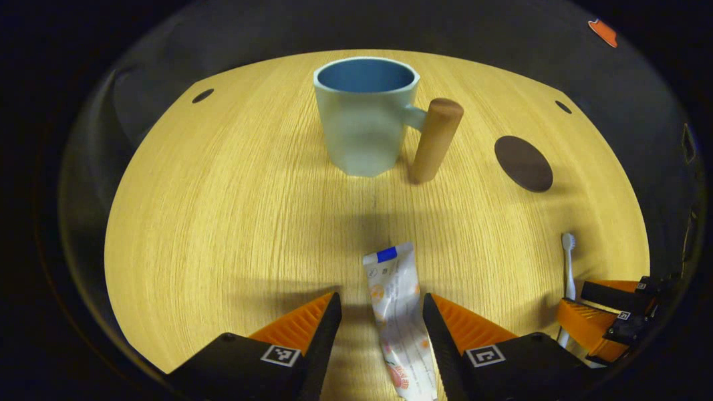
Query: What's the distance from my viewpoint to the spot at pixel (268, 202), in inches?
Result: It's roughly 8.2 inches from the lens.
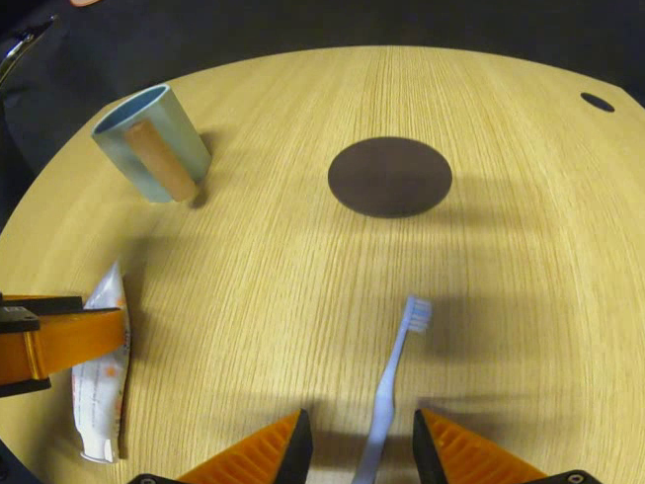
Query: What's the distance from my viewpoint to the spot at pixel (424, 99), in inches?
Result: It's roughly 11.9 inches from the lens.
